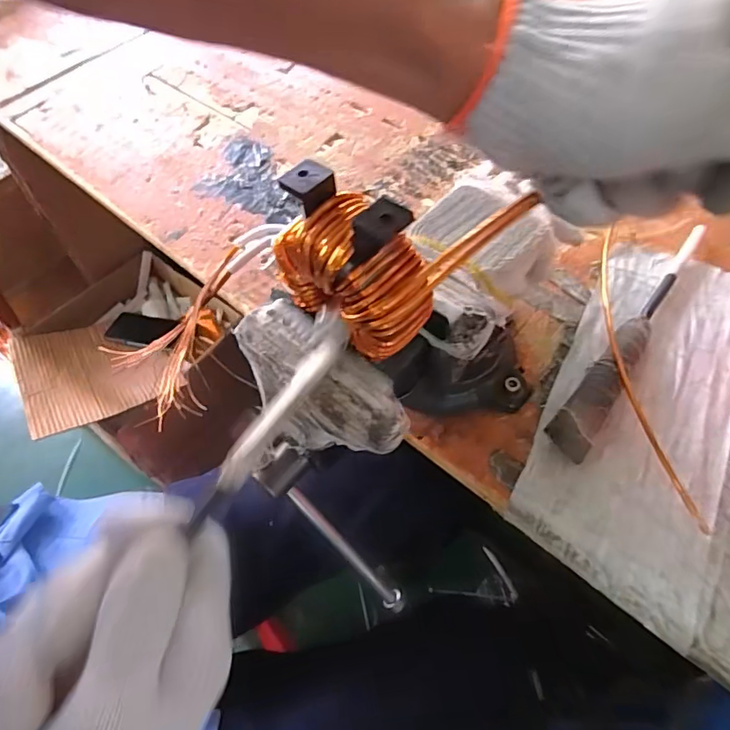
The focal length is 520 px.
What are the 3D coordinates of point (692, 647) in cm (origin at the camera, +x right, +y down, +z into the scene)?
(18.5, 16.0, 29.6)

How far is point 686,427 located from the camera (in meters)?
0.366

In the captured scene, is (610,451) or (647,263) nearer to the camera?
(610,451)

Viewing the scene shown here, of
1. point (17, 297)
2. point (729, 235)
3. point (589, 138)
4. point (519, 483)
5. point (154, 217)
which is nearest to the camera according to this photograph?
point (589, 138)

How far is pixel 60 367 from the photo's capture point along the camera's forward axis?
95.6 centimetres

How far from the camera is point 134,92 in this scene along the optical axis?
0.638m

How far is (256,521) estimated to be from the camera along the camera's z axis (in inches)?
17.55

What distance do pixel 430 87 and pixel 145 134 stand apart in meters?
0.501

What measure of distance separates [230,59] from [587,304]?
0.540 metres

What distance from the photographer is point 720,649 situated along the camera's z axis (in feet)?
0.955

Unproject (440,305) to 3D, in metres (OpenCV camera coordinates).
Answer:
(0.040, -0.032, 0.277)

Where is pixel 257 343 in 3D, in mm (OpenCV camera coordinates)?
(-58, -11, 282)

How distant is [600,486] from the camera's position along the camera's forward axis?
1.135 ft

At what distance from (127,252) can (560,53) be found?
3.353ft

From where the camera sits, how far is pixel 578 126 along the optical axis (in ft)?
0.608

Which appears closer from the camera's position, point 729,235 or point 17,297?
point 729,235

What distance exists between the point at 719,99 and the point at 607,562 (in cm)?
26.0

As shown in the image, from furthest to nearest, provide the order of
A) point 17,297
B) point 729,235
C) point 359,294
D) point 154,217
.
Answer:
point 17,297
point 154,217
point 729,235
point 359,294

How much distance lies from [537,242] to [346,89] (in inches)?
15.89

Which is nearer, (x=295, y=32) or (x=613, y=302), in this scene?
(x=295, y=32)

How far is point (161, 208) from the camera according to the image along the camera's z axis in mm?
526

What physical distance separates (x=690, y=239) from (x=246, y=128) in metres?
0.463

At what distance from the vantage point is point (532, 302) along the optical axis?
17.13 inches
